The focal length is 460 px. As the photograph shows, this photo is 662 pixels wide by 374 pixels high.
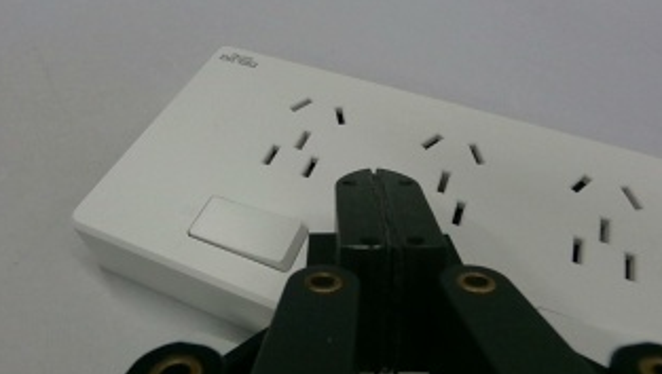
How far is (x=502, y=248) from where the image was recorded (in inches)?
4.65

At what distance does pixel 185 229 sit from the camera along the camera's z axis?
12.2 cm

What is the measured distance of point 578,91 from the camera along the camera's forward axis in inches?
7.49

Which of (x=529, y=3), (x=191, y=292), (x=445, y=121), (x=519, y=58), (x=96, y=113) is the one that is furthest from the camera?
(x=529, y=3)

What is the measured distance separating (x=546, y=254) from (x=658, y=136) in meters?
0.099

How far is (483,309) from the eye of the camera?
6.5cm

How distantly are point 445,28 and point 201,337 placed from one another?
0.567 feet

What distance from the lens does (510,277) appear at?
0.113 m

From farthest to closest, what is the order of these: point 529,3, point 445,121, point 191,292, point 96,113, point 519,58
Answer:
point 529,3, point 519,58, point 96,113, point 445,121, point 191,292

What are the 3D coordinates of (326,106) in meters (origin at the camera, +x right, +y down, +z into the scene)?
(-0.001, -0.026, 0.150)

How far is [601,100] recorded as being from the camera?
7.38 inches

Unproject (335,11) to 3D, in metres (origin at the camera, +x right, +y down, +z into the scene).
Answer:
(0.002, -0.087, 0.226)

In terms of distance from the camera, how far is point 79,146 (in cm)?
17.1

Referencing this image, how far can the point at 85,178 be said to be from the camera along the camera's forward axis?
162 millimetres

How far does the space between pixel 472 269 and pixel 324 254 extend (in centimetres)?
2.7

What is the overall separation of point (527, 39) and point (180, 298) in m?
0.187

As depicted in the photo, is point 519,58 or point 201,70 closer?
point 201,70

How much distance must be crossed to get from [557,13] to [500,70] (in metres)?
0.060

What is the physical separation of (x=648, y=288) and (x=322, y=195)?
0.277ft

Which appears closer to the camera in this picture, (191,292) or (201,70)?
(191,292)

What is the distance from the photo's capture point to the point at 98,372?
0.402 feet

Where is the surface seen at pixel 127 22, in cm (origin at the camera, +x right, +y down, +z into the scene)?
(-9.8, -8.0, 22.0)

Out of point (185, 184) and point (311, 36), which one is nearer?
point (185, 184)
